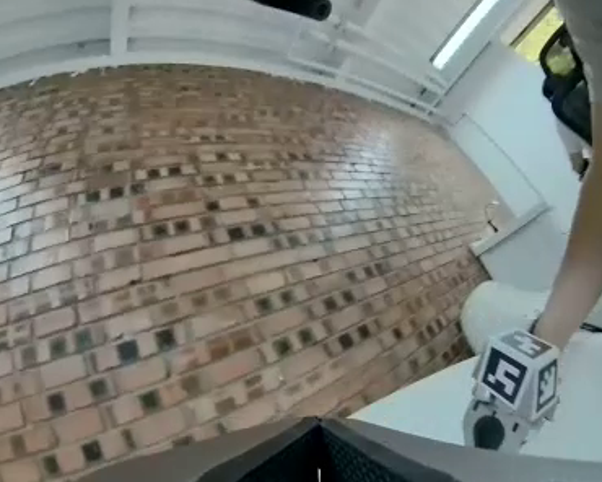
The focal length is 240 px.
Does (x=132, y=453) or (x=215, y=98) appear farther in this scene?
(x=215, y=98)

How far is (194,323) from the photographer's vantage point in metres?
0.57

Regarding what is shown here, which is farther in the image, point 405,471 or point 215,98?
point 215,98

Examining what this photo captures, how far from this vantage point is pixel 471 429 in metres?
0.24

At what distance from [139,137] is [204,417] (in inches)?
38.77

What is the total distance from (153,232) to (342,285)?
623 millimetres

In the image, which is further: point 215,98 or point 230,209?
point 215,98

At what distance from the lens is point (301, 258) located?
0.83m

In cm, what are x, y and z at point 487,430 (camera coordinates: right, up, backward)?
(24.9, -23.9, -21.2)

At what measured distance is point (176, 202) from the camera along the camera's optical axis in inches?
29.63

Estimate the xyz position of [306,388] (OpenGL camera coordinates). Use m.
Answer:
(0.013, -0.379, -0.559)

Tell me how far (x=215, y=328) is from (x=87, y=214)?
524 millimetres

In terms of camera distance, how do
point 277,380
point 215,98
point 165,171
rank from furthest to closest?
point 215,98, point 165,171, point 277,380

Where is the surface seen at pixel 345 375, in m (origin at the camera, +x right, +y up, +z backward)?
(0.128, -0.379, -0.621)

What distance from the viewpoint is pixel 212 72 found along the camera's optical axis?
4.540ft

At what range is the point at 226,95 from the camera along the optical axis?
4.156ft

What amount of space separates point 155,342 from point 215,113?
41.53 inches

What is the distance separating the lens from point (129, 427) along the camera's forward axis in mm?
361

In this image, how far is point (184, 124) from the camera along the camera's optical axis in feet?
3.24

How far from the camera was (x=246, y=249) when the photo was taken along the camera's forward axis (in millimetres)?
756

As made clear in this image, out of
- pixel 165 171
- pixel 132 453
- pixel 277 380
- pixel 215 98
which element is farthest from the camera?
pixel 215 98

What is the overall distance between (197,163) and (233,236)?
13.64 inches

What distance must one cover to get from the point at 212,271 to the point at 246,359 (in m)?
0.27
